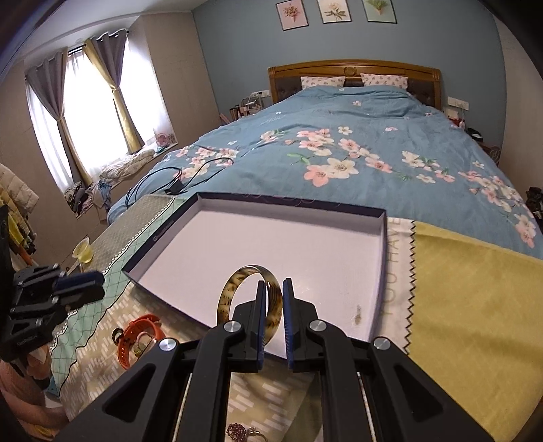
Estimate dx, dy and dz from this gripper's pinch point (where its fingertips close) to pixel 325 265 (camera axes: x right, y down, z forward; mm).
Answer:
(56, -4, 88)

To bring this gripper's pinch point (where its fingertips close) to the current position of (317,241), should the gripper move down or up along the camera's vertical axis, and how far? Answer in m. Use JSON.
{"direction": "up", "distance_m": 0.029}

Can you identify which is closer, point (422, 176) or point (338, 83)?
point (422, 176)

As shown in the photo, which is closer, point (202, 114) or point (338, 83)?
point (338, 83)

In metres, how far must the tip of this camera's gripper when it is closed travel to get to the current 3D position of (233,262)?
0.126

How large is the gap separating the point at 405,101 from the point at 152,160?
8.207ft

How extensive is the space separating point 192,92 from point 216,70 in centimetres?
46.4

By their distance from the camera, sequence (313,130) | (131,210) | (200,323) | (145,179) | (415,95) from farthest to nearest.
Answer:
(415,95) → (145,179) → (313,130) → (131,210) → (200,323)

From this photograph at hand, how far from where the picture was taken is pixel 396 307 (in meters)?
0.163

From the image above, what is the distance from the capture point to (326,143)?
0.611m

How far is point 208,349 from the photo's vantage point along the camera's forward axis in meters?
0.064

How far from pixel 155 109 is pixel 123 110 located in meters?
0.424

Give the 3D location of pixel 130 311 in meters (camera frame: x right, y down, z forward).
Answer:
(-0.187, 0.099, 0.213)

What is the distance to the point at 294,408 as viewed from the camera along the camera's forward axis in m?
0.119

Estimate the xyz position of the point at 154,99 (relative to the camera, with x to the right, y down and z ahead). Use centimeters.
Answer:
(-140.2, -161.5, 178.6)

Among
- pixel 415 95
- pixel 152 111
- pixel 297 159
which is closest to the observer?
pixel 297 159

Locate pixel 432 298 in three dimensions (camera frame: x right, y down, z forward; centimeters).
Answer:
(15.9, 6.2, 15.5)

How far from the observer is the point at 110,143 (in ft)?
5.610

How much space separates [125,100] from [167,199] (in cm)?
243.5

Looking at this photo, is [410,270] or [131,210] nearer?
[410,270]

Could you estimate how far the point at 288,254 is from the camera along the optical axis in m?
0.239

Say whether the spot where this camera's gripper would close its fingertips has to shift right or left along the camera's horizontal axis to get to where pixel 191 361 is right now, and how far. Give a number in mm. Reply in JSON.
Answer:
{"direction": "left", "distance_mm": 32}

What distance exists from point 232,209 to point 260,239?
85 mm

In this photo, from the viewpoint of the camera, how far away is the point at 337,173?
18.94 inches

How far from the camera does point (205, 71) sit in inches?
82.32

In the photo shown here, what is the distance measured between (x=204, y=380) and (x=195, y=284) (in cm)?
19.5

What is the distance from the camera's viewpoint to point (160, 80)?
1.632 m
